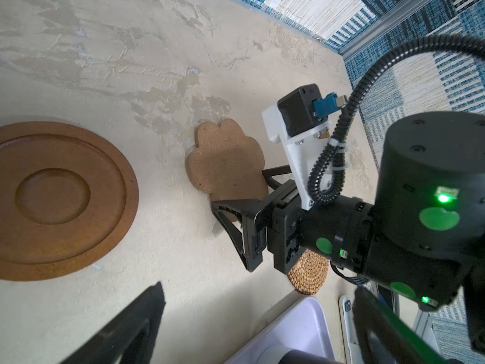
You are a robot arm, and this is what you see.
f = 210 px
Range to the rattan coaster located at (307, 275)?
0.312 m

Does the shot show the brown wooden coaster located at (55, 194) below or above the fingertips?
above

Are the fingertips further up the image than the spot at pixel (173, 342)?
yes

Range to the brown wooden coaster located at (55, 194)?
0.158 m

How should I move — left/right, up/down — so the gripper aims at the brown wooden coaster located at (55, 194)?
left by 0.152 m / up by 0.007 m

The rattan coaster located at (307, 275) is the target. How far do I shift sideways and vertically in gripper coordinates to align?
right by 0.077 m / down by 0.173 m

